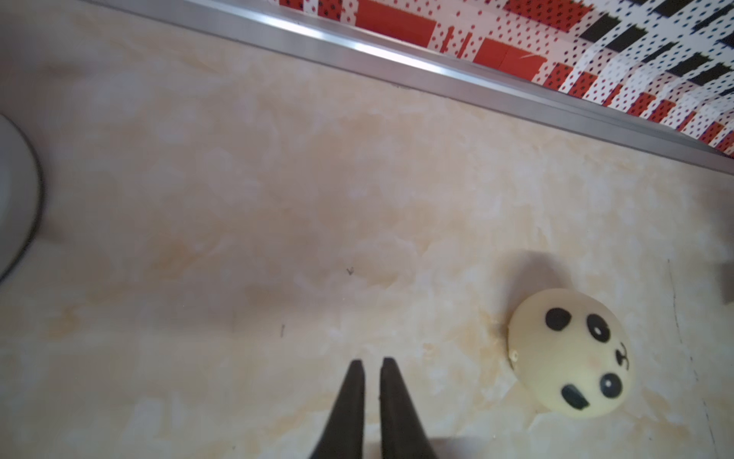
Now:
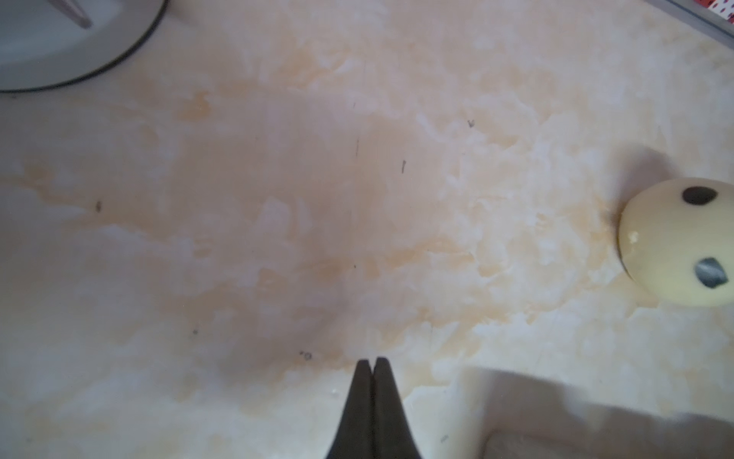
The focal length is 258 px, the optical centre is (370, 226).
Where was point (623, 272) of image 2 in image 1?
[517, 382]
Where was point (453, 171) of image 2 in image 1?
[335, 322]
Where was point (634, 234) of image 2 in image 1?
[514, 353]
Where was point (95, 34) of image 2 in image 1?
out of view
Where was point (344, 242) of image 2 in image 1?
[222, 425]
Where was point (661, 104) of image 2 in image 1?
[539, 207]
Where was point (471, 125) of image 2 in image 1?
[351, 272]
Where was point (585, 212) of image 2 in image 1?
[473, 330]
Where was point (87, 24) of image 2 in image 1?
out of view
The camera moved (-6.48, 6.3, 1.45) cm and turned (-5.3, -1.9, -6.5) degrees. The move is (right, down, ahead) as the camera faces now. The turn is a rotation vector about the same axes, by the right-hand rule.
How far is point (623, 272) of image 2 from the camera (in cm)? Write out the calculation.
In image 1: (517, 382)
Lens distortion: small, but non-square pixels can throw off triangulation
Depth ≈ 15.9 cm
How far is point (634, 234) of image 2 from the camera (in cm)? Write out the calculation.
In image 1: (514, 353)
Lens distortion: small, but non-square pixels can throw off triangulation
Depth ≈ 14.8 cm
